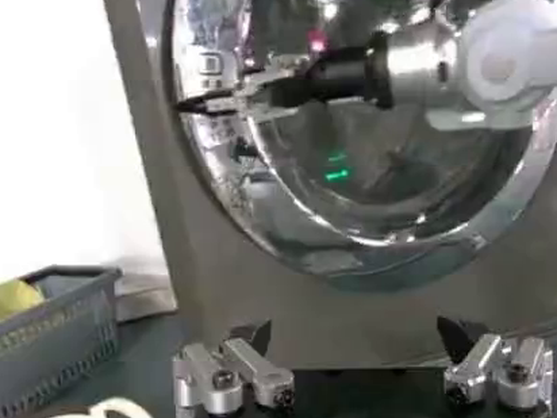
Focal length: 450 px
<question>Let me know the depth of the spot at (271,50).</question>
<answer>60.2 cm.</answer>
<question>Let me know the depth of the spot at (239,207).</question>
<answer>59.5 cm.</answer>
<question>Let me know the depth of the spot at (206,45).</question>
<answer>56.1 cm.</answer>
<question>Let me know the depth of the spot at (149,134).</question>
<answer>60.8 cm.</answer>
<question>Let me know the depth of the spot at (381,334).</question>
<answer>67.2 cm.</answer>
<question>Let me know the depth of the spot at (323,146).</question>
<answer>62.7 cm.</answer>
